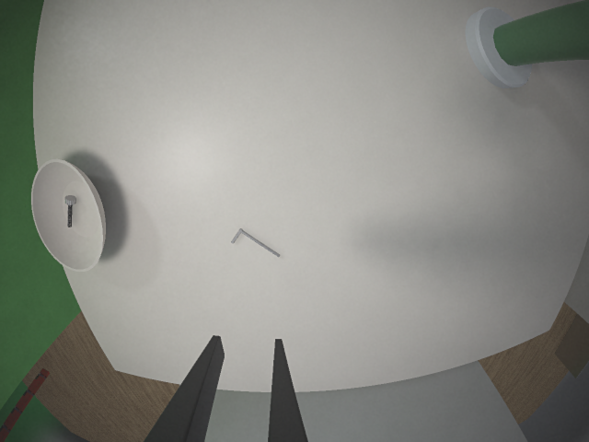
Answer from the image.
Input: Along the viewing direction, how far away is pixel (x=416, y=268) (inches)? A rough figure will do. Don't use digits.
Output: Ten inches
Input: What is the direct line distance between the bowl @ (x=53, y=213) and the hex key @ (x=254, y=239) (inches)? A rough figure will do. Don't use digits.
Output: Ten inches
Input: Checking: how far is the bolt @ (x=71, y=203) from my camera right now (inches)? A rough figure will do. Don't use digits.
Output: Eight inches
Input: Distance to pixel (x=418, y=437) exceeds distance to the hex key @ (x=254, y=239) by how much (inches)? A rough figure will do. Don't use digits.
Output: Six inches
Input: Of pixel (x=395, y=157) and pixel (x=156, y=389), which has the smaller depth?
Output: Pixel (x=395, y=157)
